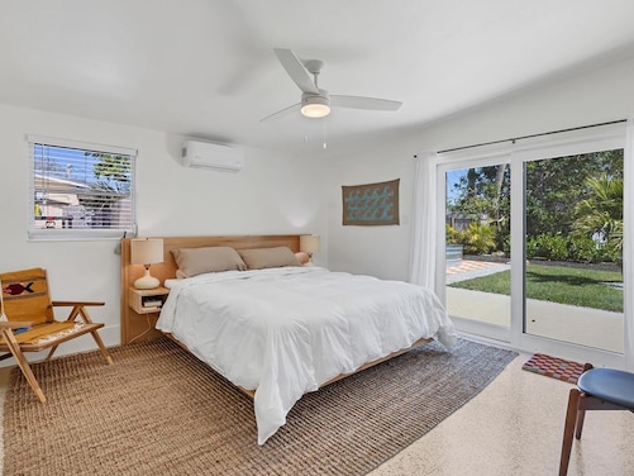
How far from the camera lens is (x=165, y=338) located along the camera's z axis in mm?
3715

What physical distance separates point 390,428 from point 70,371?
8.57 feet

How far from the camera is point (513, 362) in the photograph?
324 centimetres

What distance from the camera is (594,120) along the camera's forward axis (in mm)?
3006

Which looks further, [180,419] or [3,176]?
[3,176]

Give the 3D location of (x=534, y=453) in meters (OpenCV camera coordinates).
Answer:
(1.19, 1.18, 1.98)

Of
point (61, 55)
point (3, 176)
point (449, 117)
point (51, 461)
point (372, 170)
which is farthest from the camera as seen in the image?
point (372, 170)

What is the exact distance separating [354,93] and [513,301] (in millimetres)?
2585

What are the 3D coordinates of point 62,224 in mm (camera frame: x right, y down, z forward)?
(-2511, -134, 3234)

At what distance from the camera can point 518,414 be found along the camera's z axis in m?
2.38

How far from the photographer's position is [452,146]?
12.9 feet

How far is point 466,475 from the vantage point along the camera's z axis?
1.80 meters

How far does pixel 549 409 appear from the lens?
8.02ft

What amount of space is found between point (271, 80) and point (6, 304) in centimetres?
282

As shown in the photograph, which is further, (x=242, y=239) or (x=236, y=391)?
(x=242, y=239)

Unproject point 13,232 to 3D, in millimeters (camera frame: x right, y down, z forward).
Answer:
(-2750, -54, 2946)

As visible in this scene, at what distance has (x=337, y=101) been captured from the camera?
2562 mm

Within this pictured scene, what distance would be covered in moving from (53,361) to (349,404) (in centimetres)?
266

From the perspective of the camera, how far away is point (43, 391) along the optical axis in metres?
2.46

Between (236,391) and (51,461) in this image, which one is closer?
(51,461)

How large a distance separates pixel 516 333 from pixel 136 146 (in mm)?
4436

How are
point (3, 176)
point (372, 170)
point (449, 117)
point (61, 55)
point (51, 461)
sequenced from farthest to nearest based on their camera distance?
point (372, 170)
point (449, 117)
point (3, 176)
point (61, 55)
point (51, 461)

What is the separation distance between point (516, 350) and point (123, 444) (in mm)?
3460
